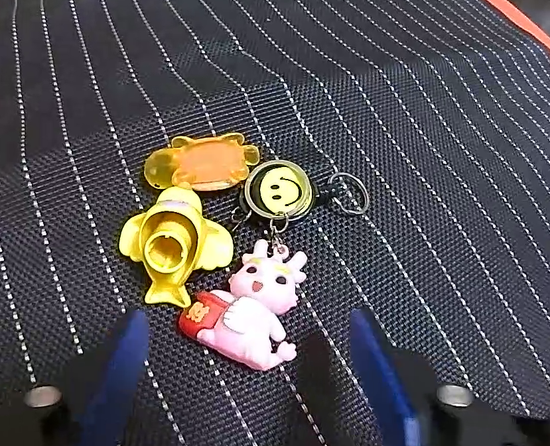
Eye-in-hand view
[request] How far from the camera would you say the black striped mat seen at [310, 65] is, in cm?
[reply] It's about 20.8cm away.
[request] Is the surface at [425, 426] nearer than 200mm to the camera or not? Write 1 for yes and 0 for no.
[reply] 1
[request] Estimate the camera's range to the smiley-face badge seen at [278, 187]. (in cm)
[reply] Roughly 15.3cm.
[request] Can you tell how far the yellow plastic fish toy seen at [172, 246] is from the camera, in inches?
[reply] Depth: 4.9in.
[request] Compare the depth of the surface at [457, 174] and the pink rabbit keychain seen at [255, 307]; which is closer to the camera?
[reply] The pink rabbit keychain seen at [255, 307] is in front.
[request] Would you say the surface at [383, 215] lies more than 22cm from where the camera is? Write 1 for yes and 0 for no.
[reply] 0
